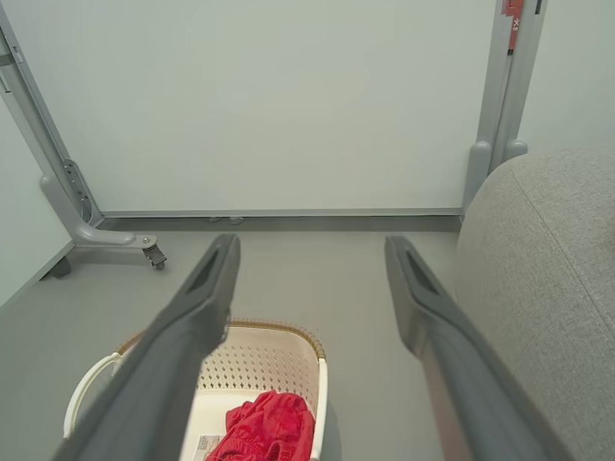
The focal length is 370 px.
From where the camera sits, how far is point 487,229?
0.44m

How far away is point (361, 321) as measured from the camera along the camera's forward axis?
686 mm

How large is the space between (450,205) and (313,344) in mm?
506

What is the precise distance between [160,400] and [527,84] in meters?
0.79

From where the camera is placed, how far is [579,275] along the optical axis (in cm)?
29.8

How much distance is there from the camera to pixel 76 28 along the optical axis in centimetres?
69.8

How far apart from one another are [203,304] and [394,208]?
0.80 m

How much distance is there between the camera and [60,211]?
81.5 cm

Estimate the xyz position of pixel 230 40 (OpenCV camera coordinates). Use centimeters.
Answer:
(-14.8, -36.6, 67.7)

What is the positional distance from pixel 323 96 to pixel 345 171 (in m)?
0.17

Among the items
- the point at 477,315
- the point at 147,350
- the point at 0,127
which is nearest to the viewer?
the point at 147,350

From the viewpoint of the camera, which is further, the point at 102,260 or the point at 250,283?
the point at 102,260

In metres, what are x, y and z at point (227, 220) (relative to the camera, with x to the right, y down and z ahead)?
(-0.226, -0.029, 1.027)

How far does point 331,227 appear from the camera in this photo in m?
0.94

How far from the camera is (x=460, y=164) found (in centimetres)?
76.3

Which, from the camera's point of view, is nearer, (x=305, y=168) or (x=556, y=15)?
(x=556, y=15)

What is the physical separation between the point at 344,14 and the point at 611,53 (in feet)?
1.52

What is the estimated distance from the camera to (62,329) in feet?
2.46

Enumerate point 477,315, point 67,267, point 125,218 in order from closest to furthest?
point 477,315
point 67,267
point 125,218

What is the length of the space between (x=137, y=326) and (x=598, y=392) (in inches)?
28.93

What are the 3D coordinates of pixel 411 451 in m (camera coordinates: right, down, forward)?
(0.139, 0.294, 0.495)

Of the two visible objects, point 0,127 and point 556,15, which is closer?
point 556,15

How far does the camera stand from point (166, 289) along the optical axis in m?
0.81
